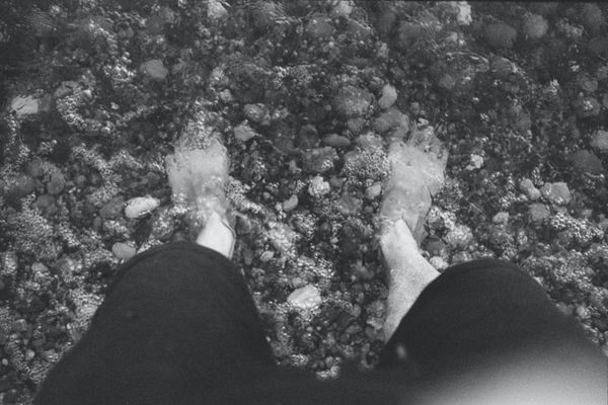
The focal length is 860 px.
In this image, the depth of the small stone @ column 353, row 101 is roughly 4.6 feet.
The true width of the small stone @ column 353, row 101 is 0.2 feet.
